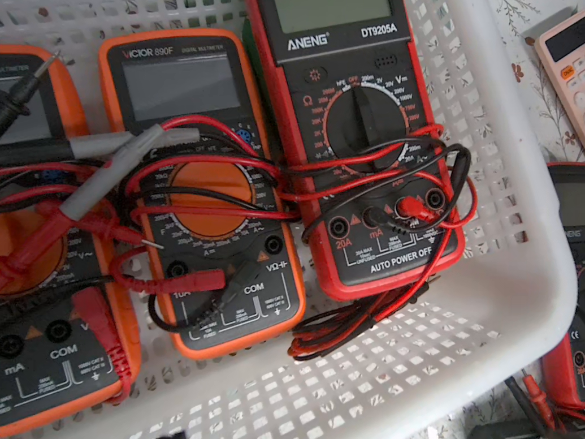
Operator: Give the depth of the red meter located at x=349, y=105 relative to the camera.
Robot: The red meter located at x=349, y=105 sits about 20.8 cm away.
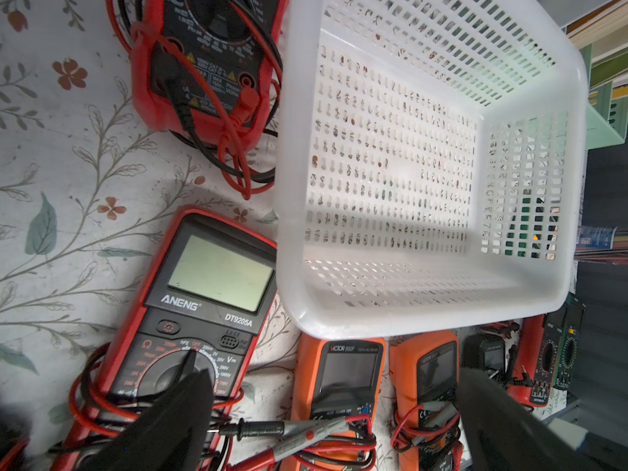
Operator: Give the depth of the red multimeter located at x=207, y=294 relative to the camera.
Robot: The red multimeter located at x=207, y=294 sits about 18.6 cm away.
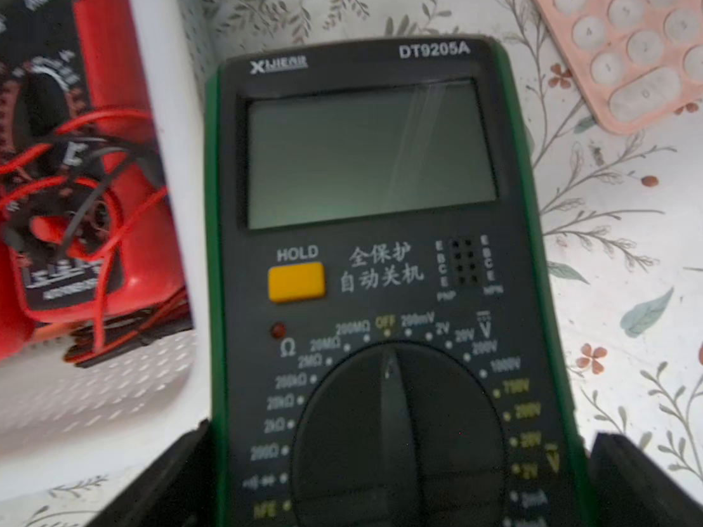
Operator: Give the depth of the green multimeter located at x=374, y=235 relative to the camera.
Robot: The green multimeter located at x=374, y=235 sits about 9.2 cm away.
